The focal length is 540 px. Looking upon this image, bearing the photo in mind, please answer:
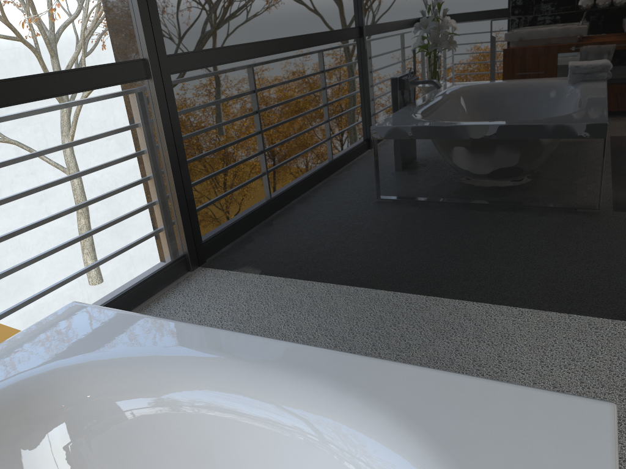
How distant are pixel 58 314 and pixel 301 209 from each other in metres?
1.25

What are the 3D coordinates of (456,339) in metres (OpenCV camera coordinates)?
(0.53, 0.41, 2.02)

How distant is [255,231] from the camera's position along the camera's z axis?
2.64 metres

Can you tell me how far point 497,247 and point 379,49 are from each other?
89 cm

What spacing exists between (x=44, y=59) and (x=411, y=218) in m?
2.90

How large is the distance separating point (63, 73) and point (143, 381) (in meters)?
1.45

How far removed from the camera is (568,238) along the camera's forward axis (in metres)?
1.99

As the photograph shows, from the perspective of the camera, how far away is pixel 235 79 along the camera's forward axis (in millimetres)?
2377

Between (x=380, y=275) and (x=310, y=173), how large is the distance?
21.8 inches

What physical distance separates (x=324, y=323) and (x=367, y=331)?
0.62 feet

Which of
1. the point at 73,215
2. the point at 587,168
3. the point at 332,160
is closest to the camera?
the point at 587,168

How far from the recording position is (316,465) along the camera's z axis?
98 centimetres

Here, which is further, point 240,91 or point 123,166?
point 123,166

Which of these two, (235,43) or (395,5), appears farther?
(235,43)

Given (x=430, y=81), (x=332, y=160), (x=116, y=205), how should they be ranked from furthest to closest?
(x=116, y=205)
(x=332, y=160)
(x=430, y=81)

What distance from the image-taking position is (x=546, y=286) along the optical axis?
2.10m

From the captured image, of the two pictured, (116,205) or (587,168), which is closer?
(587,168)

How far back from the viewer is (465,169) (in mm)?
2072

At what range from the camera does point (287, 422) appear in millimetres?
1025

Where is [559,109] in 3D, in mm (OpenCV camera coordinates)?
(843, -409, 1853)

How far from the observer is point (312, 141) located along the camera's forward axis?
232 centimetres

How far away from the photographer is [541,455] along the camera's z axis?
0.82 meters

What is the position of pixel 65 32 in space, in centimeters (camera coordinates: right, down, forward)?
(-178, -142, 391)
